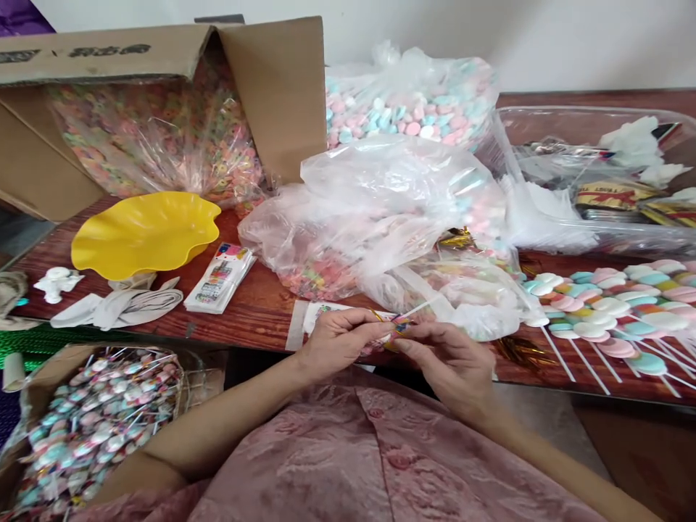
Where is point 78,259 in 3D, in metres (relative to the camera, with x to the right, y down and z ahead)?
(-0.449, -0.004, 0.302)

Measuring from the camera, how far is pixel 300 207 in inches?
12.82

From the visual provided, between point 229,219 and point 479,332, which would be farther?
point 229,219

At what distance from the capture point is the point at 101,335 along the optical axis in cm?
59.8

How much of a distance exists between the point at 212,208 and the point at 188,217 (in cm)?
7.7

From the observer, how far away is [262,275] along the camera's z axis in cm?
40.0

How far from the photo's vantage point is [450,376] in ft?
0.774

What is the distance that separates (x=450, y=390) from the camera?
0.235m

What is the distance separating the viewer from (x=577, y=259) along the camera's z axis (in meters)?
0.501

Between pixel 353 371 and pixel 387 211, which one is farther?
pixel 387 211

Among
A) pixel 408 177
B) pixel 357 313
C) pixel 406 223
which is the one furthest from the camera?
pixel 406 223

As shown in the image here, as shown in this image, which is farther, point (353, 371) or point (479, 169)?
point (479, 169)

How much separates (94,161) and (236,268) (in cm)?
44.7

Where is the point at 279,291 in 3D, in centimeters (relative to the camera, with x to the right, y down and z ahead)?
(-12.1, 7.1, 38.2)

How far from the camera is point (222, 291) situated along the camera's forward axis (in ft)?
1.100

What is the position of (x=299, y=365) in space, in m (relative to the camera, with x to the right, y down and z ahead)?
(-0.052, 0.147, 0.232)

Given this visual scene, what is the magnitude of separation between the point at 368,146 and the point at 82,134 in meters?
0.569

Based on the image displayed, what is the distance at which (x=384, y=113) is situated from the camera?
45.9 cm

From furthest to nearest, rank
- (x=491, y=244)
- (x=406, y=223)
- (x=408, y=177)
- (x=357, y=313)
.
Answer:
(x=491, y=244) → (x=406, y=223) → (x=408, y=177) → (x=357, y=313)

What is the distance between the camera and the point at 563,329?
0.394 metres

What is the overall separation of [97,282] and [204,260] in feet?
0.713

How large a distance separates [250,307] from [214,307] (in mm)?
59

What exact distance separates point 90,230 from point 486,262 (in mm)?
700
